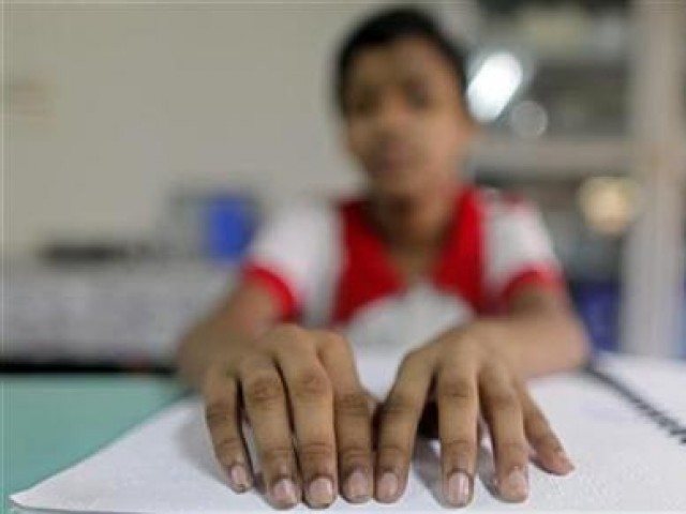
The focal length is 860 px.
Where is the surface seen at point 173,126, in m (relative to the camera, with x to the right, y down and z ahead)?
(-0.48, -0.37, 2.44)

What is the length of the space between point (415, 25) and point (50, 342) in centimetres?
143

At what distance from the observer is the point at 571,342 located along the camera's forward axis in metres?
0.71

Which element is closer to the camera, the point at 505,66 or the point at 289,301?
the point at 289,301

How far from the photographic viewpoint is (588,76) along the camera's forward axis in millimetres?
2629

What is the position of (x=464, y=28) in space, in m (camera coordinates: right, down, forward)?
(0.34, -0.65, 2.43)

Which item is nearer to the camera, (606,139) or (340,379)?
(340,379)

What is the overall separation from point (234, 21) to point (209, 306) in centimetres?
87

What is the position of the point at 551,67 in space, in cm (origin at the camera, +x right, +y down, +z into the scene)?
(64, -58, 262)

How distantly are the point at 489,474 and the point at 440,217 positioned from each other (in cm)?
66

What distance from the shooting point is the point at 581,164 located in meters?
2.48

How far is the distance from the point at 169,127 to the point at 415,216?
1581 millimetres

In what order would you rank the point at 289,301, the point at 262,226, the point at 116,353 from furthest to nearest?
1. the point at 262,226
2. the point at 116,353
3. the point at 289,301

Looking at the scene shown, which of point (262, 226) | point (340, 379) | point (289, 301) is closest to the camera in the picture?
point (340, 379)

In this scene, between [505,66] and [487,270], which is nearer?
[487,270]

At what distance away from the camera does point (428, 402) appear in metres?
0.43

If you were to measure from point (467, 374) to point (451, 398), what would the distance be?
0.03 m

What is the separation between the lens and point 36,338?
2.06m

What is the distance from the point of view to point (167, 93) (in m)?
2.43

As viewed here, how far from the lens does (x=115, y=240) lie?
2.45 metres

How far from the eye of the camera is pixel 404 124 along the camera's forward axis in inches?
36.5

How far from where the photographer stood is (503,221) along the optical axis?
101 centimetres

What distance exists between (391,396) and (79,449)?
0.19m
